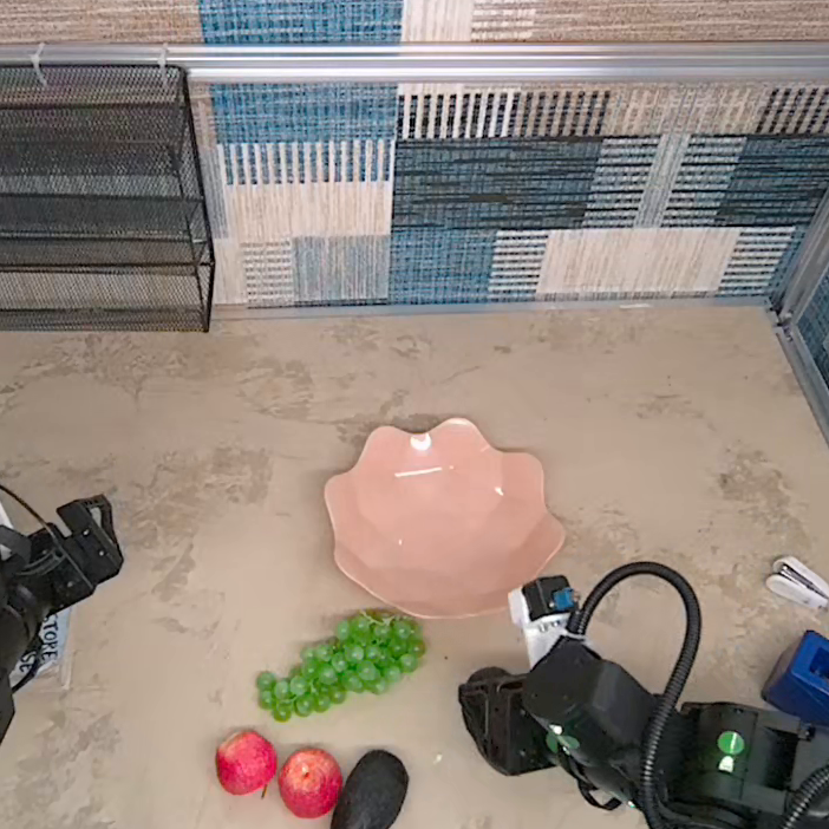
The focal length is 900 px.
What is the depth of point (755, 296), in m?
1.278
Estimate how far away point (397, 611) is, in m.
0.898
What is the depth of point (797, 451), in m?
1.083
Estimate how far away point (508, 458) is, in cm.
101.7
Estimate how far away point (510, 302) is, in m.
1.279
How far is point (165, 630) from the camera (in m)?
0.941
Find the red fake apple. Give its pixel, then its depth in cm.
(311, 781), 79.5 cm
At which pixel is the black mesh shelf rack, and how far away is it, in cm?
(25, 197), 113.2 cm
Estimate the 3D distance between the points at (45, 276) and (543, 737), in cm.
87.4
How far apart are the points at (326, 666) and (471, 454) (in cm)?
30.1
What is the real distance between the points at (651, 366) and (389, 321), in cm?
35.2
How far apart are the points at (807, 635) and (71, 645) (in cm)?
72.5
